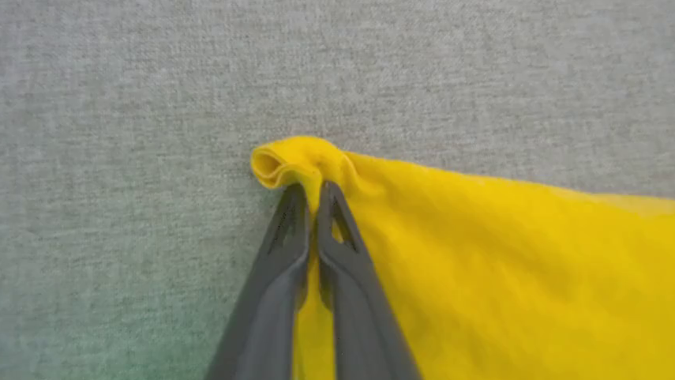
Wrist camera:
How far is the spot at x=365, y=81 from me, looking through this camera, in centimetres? around 11.0cm
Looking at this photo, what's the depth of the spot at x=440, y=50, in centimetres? around 11.4cm
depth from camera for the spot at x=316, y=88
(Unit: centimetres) around 10.7cm
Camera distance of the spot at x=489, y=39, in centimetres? around 11.7cm
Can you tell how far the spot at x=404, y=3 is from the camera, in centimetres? around 11.4cm
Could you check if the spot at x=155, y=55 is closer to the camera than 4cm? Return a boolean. false
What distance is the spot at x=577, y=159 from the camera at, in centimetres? around 11.7cm
